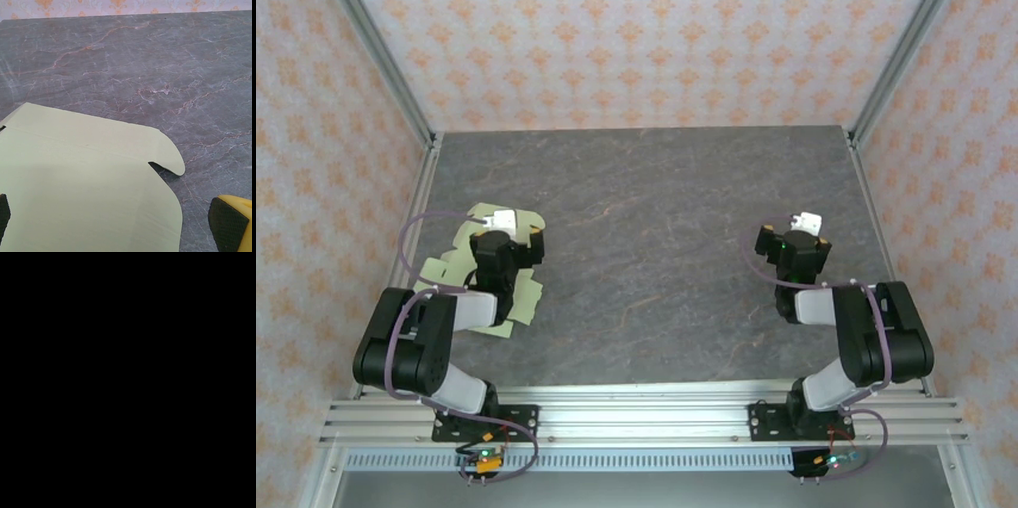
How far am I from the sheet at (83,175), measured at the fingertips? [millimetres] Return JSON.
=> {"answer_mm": 94}
